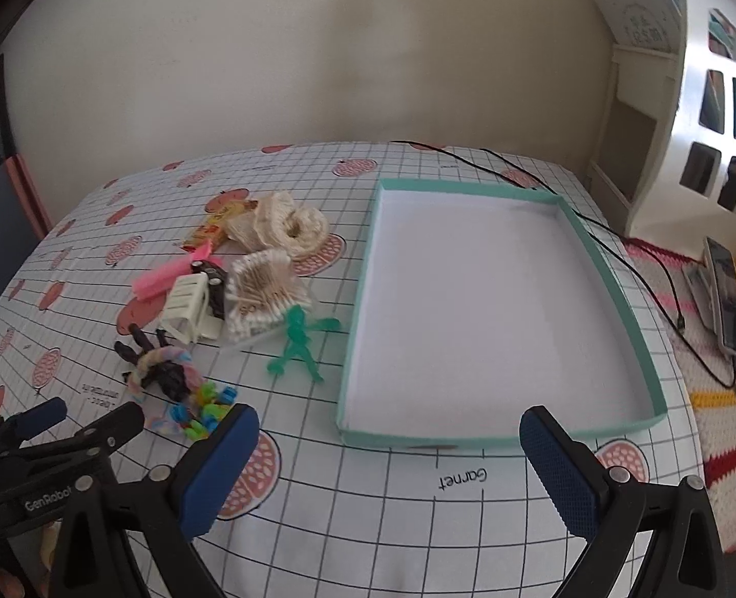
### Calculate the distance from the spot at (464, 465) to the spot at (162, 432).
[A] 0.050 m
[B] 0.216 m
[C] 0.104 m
[B] 0.216 m

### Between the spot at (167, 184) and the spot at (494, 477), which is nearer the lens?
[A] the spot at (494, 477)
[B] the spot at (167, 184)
[A] the spot at (494, 477)

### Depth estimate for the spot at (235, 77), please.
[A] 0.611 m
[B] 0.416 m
[B] 0.416 m

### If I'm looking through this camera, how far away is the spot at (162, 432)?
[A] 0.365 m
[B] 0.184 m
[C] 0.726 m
[B] 0.184 m

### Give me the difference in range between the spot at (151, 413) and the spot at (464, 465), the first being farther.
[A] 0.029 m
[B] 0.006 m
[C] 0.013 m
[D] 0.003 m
[A] 0.029 m

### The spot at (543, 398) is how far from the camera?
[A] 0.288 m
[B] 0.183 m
[B] 0.183 m

